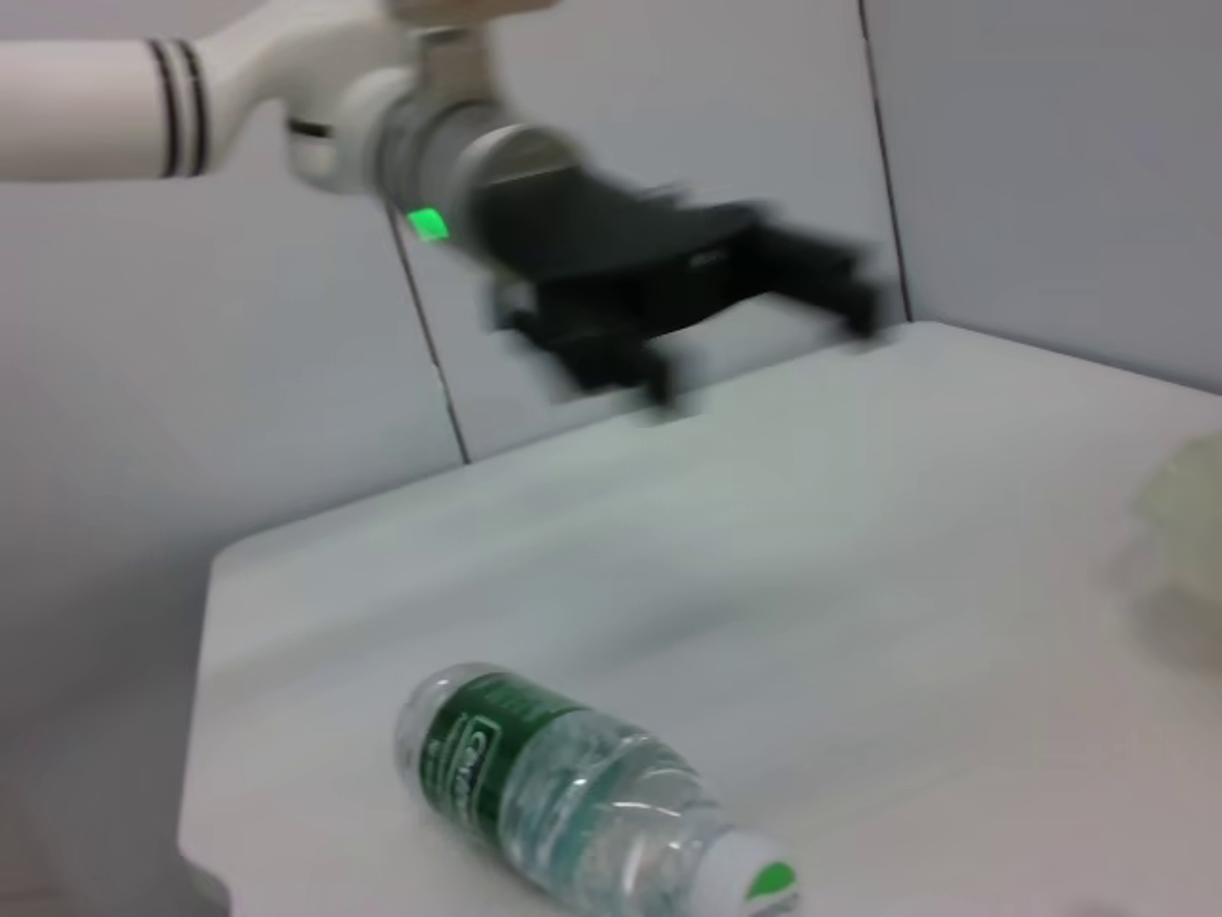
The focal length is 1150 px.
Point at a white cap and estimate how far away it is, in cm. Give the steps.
Location: (745, 874)
Edges: (697, 874), (795, 874)
Size in the image = 795 − 697 = 98 px
Actual size ≈ 2.8 cm
Distance from the camera = focal length × actual size ÷ size in the image = 1150 × 2.8 ÷ 98 = 32.9 cm
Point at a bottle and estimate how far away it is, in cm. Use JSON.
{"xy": [575, 793], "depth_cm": 37.4}
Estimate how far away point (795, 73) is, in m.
0.907
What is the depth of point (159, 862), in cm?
91.8
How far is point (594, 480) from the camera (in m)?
0.805
